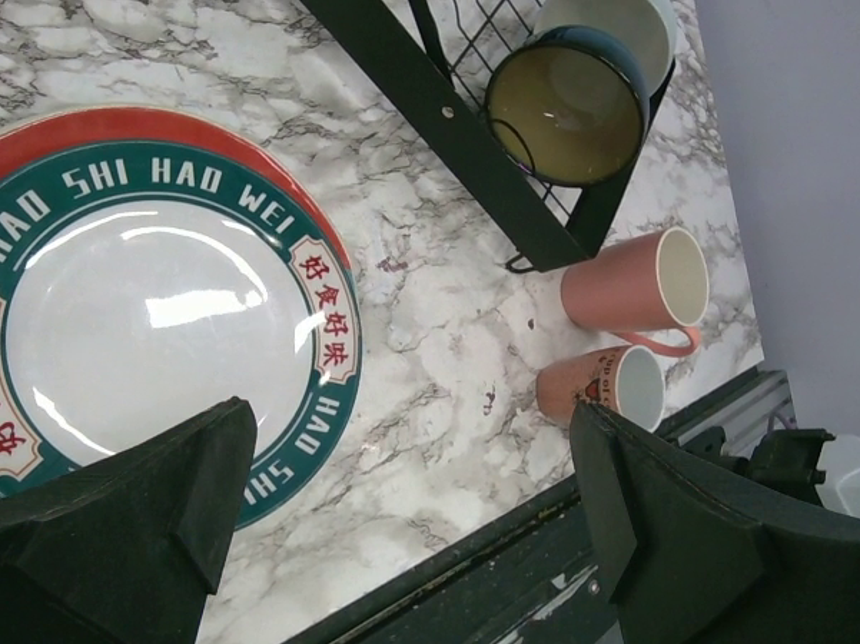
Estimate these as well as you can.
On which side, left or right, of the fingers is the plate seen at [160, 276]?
left
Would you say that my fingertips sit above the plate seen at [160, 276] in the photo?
no
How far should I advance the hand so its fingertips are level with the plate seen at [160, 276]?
0.13 metres
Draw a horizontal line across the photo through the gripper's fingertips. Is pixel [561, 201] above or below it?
above
